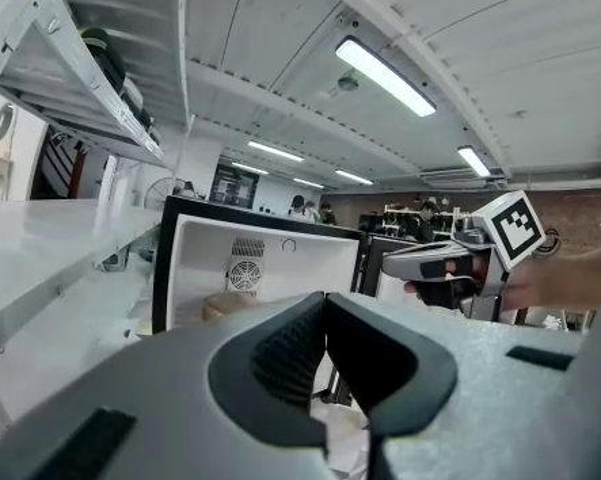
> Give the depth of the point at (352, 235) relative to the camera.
Approximately 47 cm.
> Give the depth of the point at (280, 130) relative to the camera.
Approximately 349 cm.
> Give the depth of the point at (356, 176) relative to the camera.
Approximately 429 cm.
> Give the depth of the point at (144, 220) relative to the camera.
Approximately 121 cm.
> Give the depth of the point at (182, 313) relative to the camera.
Approximately 45 cm.
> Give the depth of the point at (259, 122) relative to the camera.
Approximately 339 cm.
